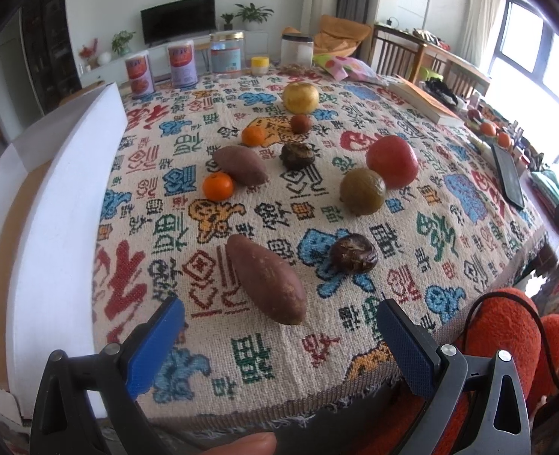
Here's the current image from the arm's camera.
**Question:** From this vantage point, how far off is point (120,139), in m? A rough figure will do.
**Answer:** Roughly 0.32 meters

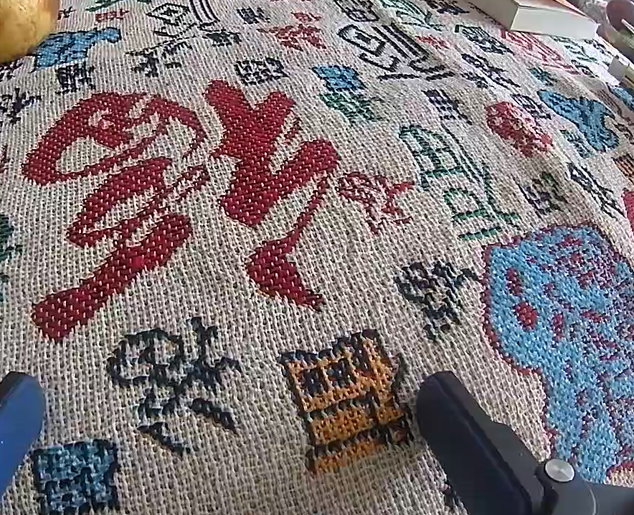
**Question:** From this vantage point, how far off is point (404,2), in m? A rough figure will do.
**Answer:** Roughly 0.29 meters

